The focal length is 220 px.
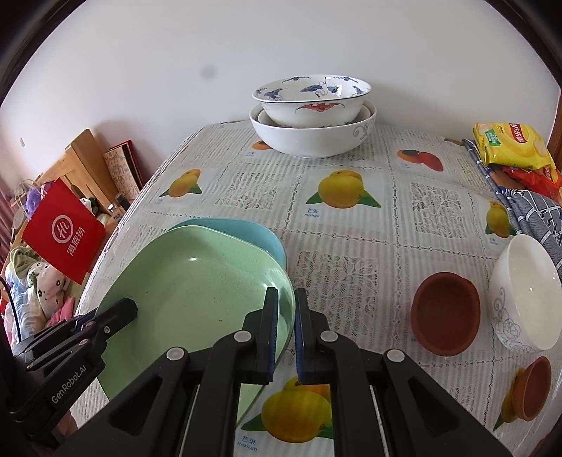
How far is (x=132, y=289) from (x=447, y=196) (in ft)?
1.22

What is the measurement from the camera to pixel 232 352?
2.69 inches

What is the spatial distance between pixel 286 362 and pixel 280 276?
3.30 inches

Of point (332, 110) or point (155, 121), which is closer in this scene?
point (332, 110)

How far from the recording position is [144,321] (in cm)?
14.2

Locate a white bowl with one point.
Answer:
(523, 291)

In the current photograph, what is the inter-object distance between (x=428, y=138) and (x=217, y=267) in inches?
17.02

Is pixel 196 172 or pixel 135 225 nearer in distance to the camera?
pixel 135 225

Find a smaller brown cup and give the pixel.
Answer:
[530,390]

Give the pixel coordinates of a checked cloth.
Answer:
(534,210)

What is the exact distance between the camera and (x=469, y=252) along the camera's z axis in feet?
0.60

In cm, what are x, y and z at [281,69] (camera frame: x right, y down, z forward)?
(-0.9, -33.8, 33.3)

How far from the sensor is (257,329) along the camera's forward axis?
0.09 meters

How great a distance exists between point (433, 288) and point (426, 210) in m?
0.12

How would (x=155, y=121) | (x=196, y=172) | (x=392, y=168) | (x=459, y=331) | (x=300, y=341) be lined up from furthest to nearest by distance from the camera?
(x=155, y=121) > (x=196, y=172) > (x=392, y=168) > (x=459, y=331) > (x=300, y=341)

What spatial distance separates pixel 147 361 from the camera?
0.415 feet

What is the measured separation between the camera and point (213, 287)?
0.514 feet

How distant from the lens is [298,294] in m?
0.11

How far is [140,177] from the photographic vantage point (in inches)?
23.77

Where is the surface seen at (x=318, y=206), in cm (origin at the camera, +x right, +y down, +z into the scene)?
(3.8, -3.8, 24.8)
